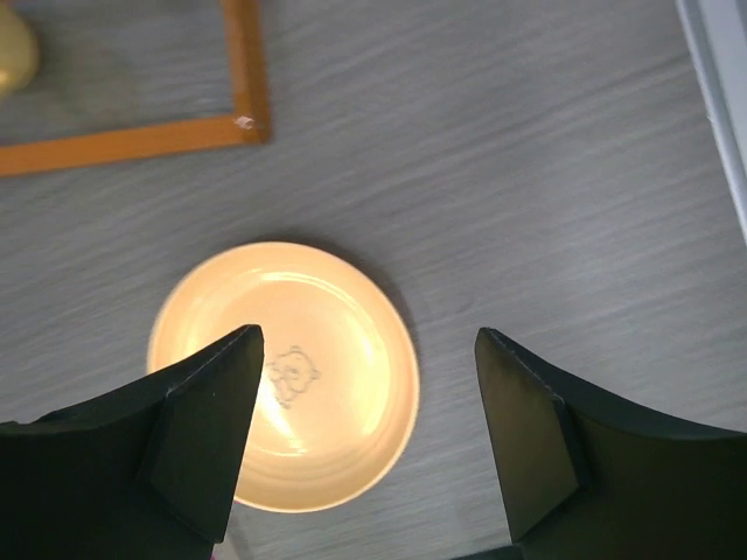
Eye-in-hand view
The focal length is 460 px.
- Approach-axis distance from fingertips to the plate at (335, 407), please.
- 61 millimeters
- Where does the plate at (335, 407) sit, left or right, with respect to the gripper?
- left
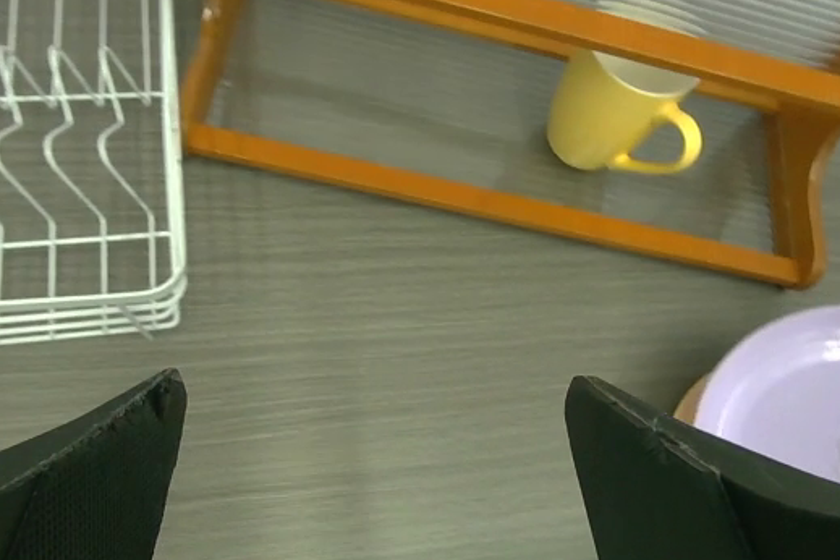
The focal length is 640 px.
- Approach-axis distance from fingertips to the yellow mug, please.
- 280 millimeters
- Where does the lavender plate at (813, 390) sit, left or right, with respect to the gripper?
- right
